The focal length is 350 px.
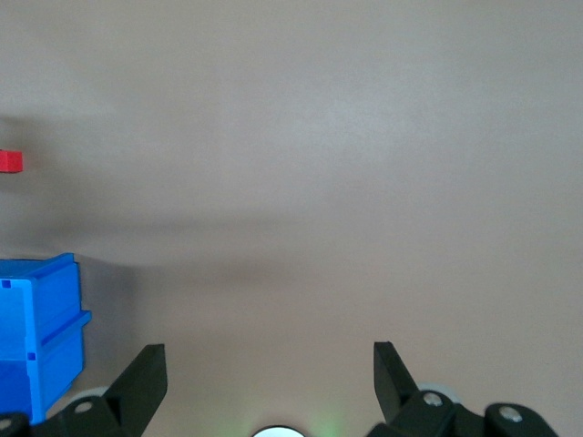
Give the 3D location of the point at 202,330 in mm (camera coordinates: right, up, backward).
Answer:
(-180, -217, -693)

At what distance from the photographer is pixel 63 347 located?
604 mm

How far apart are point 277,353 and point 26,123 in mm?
633

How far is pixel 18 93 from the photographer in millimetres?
620

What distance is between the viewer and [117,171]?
64.3 cm

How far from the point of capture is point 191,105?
2.038ft

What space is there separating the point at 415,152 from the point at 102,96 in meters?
0.567

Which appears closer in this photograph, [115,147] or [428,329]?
[115,147]

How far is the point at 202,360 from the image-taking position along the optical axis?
70.5cm

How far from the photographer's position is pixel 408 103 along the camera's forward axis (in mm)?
616

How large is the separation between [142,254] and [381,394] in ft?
2.041

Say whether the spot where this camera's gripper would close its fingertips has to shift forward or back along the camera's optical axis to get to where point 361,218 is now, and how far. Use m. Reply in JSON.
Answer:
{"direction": "forward", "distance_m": 0.489}

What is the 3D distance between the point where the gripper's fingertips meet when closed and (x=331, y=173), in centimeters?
50.2

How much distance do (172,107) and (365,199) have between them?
1.257 feet

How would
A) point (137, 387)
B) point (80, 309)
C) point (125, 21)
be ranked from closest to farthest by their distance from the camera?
point (137, 387) → point (125, 21) → point (80, 309)

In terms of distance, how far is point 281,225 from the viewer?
0.656 m

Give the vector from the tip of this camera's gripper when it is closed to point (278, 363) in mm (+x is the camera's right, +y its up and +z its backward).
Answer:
(-20, -228, -540)

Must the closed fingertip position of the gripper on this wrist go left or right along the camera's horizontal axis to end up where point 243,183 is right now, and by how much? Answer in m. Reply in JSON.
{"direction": "left", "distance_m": 0.080}

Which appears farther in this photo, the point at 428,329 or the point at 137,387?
the point at 428,329

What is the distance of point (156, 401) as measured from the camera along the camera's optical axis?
138 millimetres

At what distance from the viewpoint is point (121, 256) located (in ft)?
2.196

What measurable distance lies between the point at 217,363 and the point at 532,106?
0.759 meters

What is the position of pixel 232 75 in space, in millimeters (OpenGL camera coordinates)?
(-106, 252, -612)

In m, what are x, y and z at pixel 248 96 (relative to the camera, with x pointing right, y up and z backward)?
(-0.080, 0.216, -0.618)

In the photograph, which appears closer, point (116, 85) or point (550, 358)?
point (116, 85)

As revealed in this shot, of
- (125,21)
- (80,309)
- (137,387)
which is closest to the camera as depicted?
(137,387)

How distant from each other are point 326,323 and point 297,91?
438 mm
